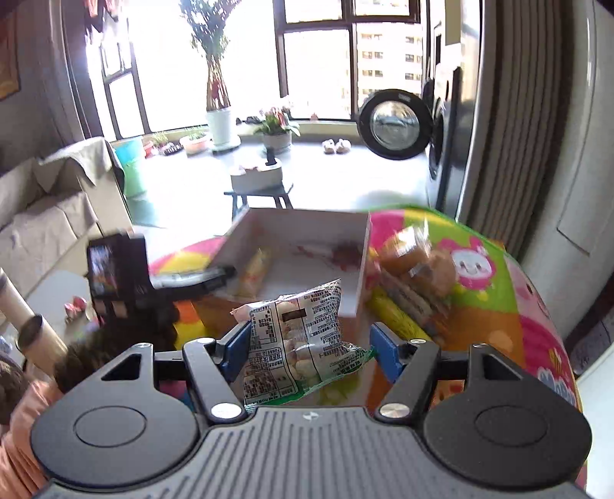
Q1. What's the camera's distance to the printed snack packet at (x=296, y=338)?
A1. 131mm

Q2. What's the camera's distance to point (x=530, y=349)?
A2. 279mm

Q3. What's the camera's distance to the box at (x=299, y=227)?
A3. 451mm

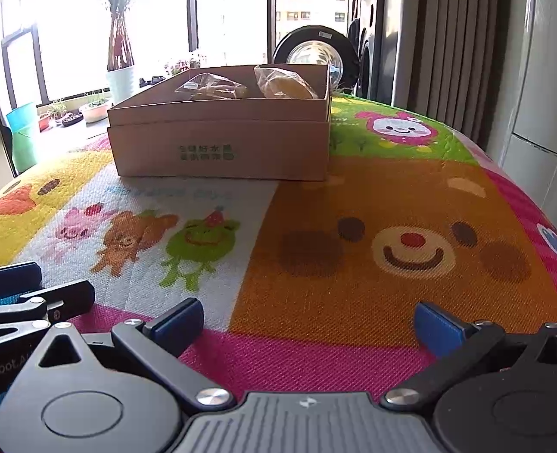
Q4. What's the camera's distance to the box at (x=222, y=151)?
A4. 254mm

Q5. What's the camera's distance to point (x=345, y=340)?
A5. 138mm

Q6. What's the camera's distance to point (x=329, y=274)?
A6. 173mm

